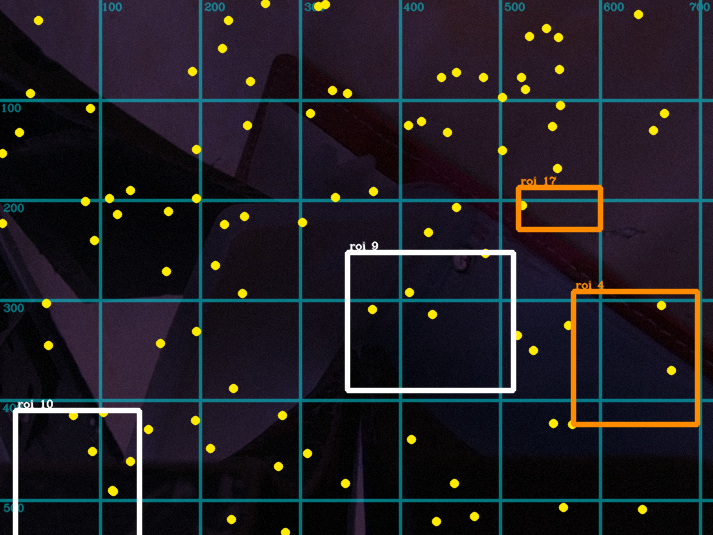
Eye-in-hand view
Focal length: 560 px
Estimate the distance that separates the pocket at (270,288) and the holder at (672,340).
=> 7.8cm
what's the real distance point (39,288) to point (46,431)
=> 8.2cm
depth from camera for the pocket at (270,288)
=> 11.4cm
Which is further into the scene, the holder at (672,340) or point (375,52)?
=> point (375,52)
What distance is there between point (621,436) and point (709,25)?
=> 7.7cm
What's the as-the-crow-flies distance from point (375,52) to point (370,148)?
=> 2.4cm
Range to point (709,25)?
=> 9.5cm
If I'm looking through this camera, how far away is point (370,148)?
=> 14.6cm
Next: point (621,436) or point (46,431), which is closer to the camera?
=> point (621,436)
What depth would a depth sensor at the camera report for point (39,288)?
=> 31.5cm
